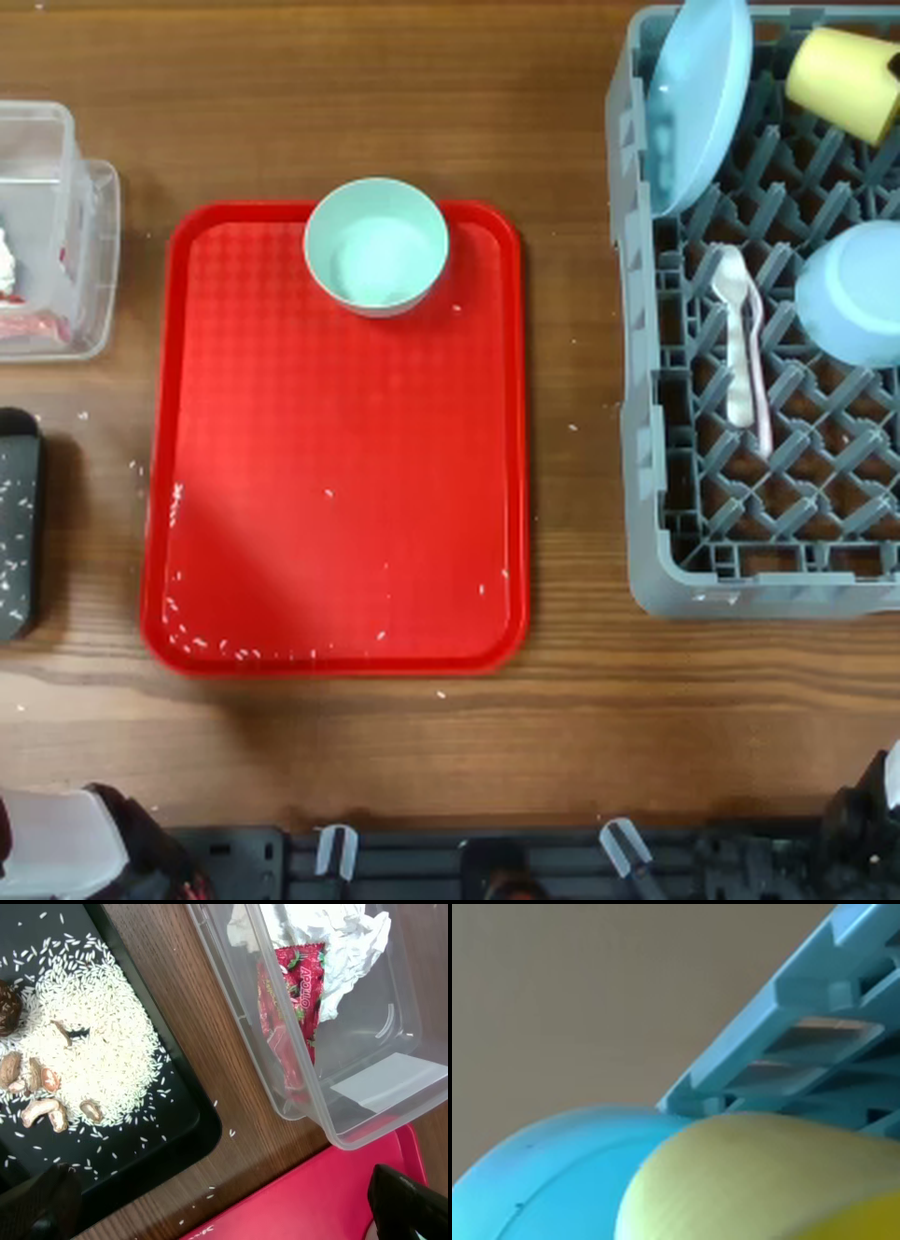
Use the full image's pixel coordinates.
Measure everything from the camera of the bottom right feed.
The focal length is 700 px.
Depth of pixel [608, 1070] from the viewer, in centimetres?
48.7 cm
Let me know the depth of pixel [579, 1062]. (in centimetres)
47.2 cm
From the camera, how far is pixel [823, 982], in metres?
0.192 m
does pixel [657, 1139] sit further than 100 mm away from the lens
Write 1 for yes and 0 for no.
1
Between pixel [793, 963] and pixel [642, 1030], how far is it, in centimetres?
25.4 cm
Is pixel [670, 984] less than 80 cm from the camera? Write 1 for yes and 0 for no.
1
